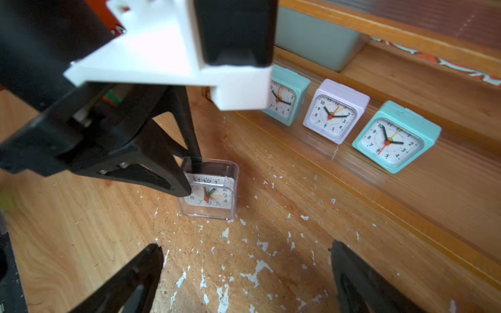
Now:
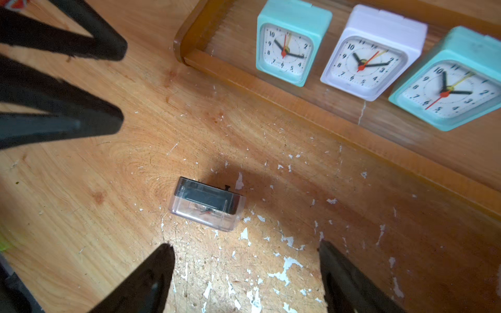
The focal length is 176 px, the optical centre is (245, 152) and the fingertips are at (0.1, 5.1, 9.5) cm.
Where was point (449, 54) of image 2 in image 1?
[383, 114]
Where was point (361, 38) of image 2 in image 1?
[328, 97]
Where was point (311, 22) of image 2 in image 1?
[296, 81]
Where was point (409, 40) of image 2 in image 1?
[357, 101]
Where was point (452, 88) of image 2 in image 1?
[391, 139]
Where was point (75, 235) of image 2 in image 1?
[76, 208]
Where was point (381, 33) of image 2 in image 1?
[340, 95]
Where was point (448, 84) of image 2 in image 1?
[388, 136]
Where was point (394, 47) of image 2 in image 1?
[348, 104]
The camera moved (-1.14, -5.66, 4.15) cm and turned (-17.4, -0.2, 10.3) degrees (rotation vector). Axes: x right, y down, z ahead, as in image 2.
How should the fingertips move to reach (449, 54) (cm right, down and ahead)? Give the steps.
Match in image 1: (383, 114)
Lens distortion: small
With the camera's turn undone = (383, 114) rotated by (17.4, 0.2, -10.3) degrees = (389, 22)
Shift in x = 389 − 449 = -60 px
Pixels from centre = 389 − 245 = 144 px
Depth = (focal length × move right − pixels from centre × move ahead) ÷ shift = (176 × (-1.14) − 144 × 4.15) ÷ (-60) = (-200.64 − 597.6) ÷ (-60) = -798.24 ÷ (-60) = 13.3 cm
Right of the camera ≈ 15.6 cm
Down from the camera ≈ -7.0 cm
From the fingertips = (right, down, depth) − fingertips = (15.6, -7.0, 13.3) − (0.1, 5.1, 9.5) = (15.5, -12.1, 3.8) cm
Between the fingers? no
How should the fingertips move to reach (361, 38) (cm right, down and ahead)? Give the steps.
Match in image 1: (328, 97)
Lens distortion: small
With the camera's turn undone = (328, 97) rotated by (17.4, 0.2, -10.3) degrees = (325, 12)
Shift in x = 325 − 361 = -36 px
Pixels from centre = 325 − 245 = 80 px
Depth = (focal length × move right − pixels from centre × move ahead) ÷ shift = (176 × (-1.14) − 80 × 4.15) ÷ (-36) = (-200.64 − 332) ÷ (-36) = -532.64 ÷ (-36) = 14.8 cm
Right of the camera ≈ 9.9 cm
Down from the camera ≈ -9.0 cm
From the fingertips = (right, down, depth) − fingertips = (9.9, -9.0, 14.8) − (0.1, 5.1, 9.5) = (9.8, -14.1, 5.3) cm
Between the fingers? no
